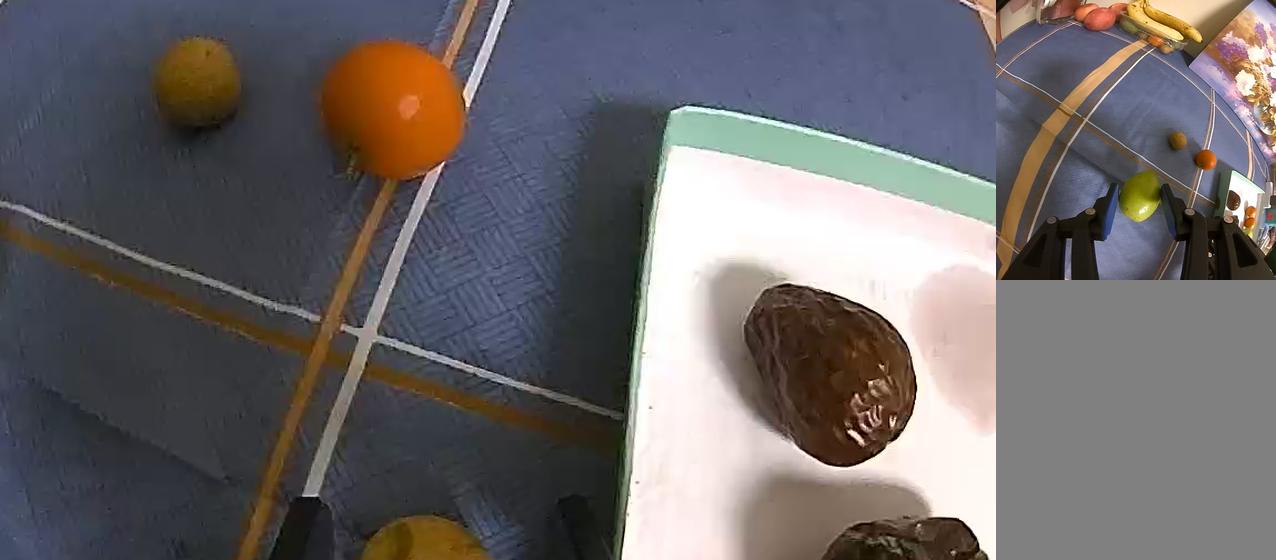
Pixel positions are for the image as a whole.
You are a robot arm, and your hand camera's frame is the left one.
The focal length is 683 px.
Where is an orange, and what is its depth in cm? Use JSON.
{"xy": [394, 106], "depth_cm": 14.9}
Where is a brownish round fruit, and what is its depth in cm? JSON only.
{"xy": [198, 82], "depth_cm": 16.9}
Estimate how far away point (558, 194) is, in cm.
17.0
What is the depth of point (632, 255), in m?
0.164
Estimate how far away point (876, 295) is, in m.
0.155
